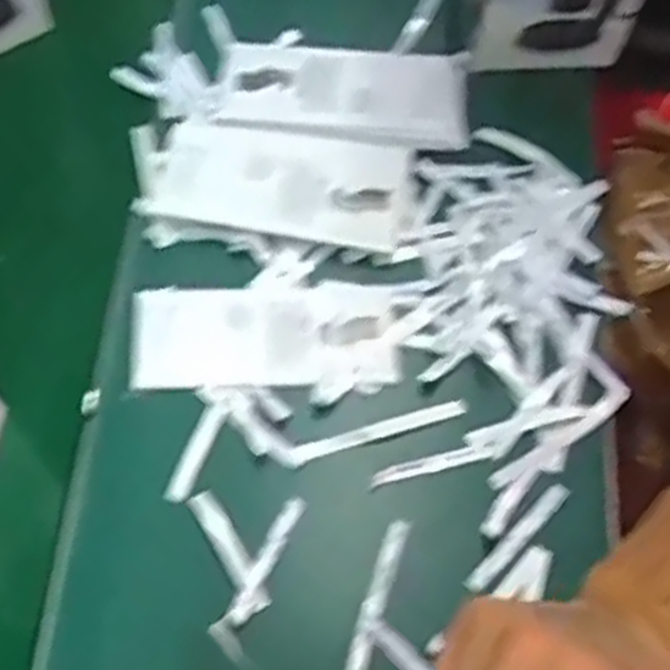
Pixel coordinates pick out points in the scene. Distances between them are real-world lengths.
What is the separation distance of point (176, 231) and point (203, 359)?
4.13 inches

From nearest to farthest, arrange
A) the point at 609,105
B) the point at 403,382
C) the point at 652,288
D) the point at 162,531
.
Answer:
the point at 162,531, the point at 403,382, the point at 652,288, the point at 609,105

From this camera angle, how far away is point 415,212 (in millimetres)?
712

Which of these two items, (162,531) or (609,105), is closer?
(162,531)

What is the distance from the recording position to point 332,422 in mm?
636

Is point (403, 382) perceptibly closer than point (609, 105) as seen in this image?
Yes

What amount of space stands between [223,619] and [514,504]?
0.648 ft

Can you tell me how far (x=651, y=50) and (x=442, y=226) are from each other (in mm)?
557

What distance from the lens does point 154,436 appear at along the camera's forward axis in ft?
2.015

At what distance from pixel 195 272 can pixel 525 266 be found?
24.4cm

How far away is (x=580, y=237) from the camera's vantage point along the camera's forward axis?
696 mm

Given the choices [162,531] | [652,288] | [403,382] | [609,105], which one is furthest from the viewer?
[609,105]

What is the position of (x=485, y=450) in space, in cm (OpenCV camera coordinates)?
(10.2, 7.9, 63.6)

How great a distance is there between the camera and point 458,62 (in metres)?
0.749

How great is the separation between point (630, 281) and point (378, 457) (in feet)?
1.731

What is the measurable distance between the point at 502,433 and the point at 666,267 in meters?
0.447

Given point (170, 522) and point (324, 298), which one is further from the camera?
point (324, 298)

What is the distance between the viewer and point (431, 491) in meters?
0.618

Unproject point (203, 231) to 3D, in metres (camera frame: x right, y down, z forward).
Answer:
(-0.097, -0.076, 0.686)

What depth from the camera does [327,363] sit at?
2.107 ft

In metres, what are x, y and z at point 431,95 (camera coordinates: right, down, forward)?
(0.075, -0.186, 0.737)

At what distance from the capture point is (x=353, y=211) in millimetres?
689

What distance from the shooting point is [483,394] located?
64.8 cm
